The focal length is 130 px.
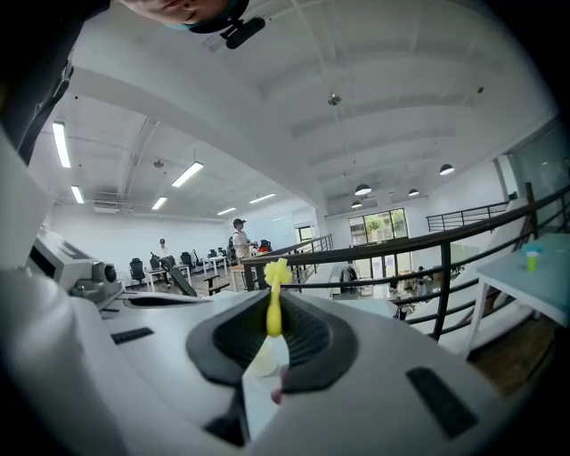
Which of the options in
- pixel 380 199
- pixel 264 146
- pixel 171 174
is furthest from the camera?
pixel 380 199

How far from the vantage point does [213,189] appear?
4.995 metres

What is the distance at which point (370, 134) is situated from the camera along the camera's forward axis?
113.30 inches

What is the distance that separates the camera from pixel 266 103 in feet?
6.561

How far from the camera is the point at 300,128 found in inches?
110.99

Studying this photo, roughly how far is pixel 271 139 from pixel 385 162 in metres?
4.920

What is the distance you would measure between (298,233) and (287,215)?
96.4 centimetres

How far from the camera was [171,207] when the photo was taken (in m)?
5.117

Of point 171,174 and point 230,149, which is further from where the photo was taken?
point 171,174

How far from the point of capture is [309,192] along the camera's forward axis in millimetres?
3784

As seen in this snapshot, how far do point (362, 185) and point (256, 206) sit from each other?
15.184 feet

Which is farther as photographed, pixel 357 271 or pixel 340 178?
pixel 357 271

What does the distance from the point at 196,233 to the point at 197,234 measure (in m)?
0.064

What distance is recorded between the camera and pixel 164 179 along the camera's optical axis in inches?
135.66

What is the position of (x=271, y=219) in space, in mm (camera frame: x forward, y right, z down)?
(6161, -307, -378)

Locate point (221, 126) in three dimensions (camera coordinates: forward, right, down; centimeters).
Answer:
(102.1, -52.3, -93.7)

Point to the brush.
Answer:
[273, 304]

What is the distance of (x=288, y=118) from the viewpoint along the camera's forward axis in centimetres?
250.2
